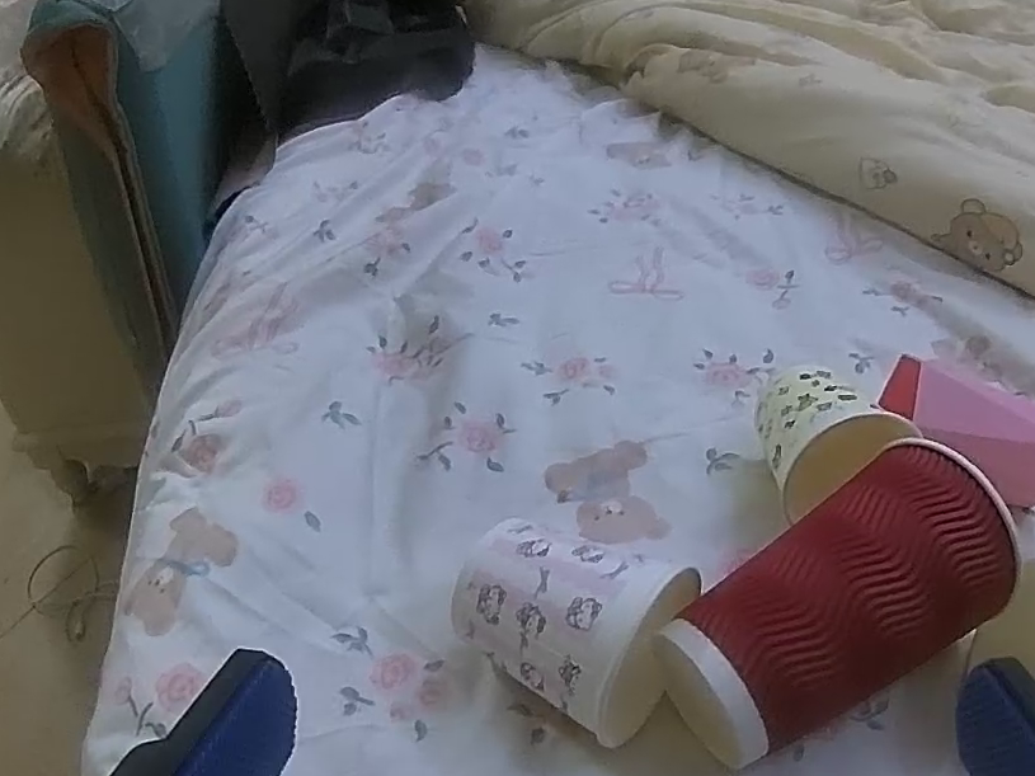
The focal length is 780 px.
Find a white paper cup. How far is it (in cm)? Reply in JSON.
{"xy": [565, 616], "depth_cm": 25.0}
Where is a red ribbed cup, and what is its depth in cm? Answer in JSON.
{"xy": [911, 553], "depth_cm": 25.9}
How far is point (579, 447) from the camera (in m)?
0.384
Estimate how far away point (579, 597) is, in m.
0.252
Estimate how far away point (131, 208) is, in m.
0.406
